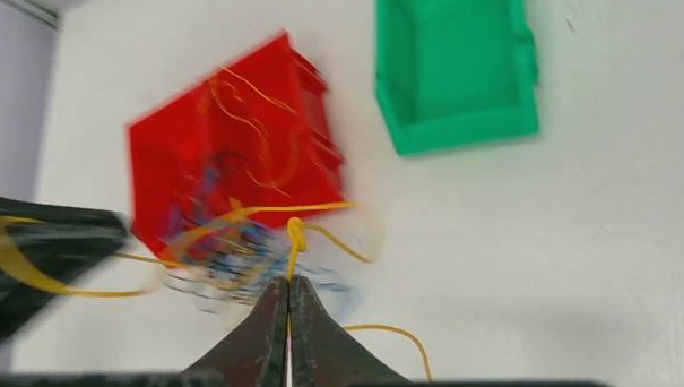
Input: Estimate the true distance between the spot at (540, 304) and the spot at (390, 188). In centimeters, please.
Output: Estimated: 17.0 cm.
Input: What's the camera's distance to the spot at (213, 162) in centimeters?
Output: It's 49.4 cm away.
Input: For this image, determine the depth of the spot at (631, 105). In centimeters, please.
Output: 41.5 cm or so.
Input: Which sits further from the lens, the spot at (289, 76) or the spot at (271, 343)?
Output: The spot at (289, 76) is deeper.
